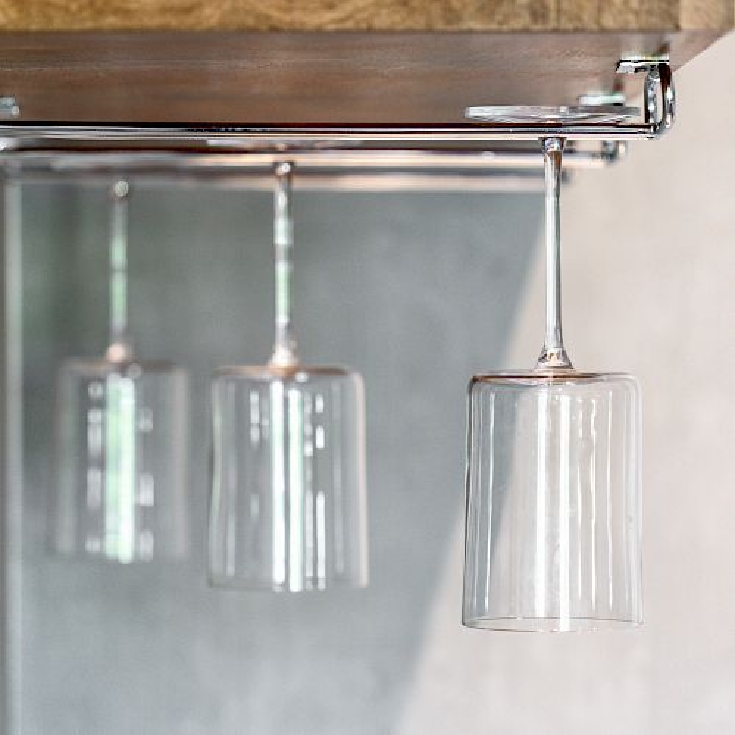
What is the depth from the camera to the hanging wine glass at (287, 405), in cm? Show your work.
Opposite edges: (290, 165), (287, 591)
Real size across the line of sight ≈ 21.2 cm
Size in the image = sqrt((290 - 287)^2 + (591 - 165)^2) = 426 px
Focal length ≈ 3070 px
Distance = focal length * real size / size in the image = 3070 * 21.2 / 426 = 152.8 cm
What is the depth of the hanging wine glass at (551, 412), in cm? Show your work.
Opposite edges: (551, 138), (551, 630)
Real size across the line of sight ≈ 20.3 cm
Size in the image = 630 - 138 = 492 px
Distance = focal length * real size / size in the image = 3070 * 20.3 / 492 = 126.7 cm
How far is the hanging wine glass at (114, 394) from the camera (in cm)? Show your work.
Opposite edges: (121, 180), (121, 564)
Real size across the line of sight ≈ 23.4 cm
Size in the image = 564 - 180 = 384 px
Distance = focal length * real size / size in the image = 3070 * 23.4 / 384 = 187.1 cm
